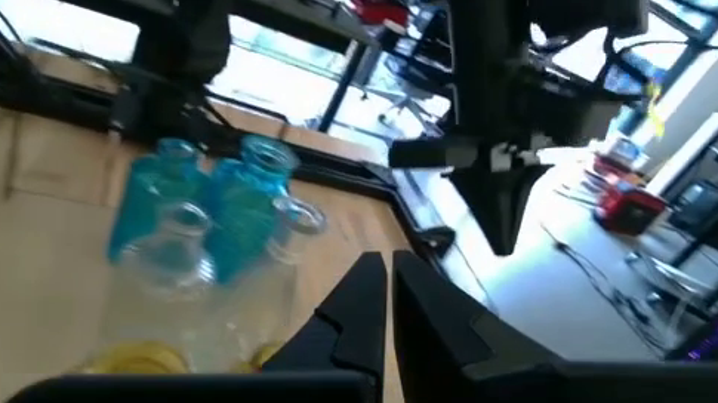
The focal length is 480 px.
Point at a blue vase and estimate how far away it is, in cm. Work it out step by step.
Pixel: (249, 180)
Endpoints: (218, 266), (266, 137)
Span in pixels = √((266 − 218)² + (266 − 137)²) = 138 px
Physical span ≈ 11.3 cm
Depth = focal length × physical span ÷ span in pixels = 480 × 11.3 ÷ 138 = 39.3 cm
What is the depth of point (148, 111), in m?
0.615
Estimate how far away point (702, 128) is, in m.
4.590
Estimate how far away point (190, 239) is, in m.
0.274
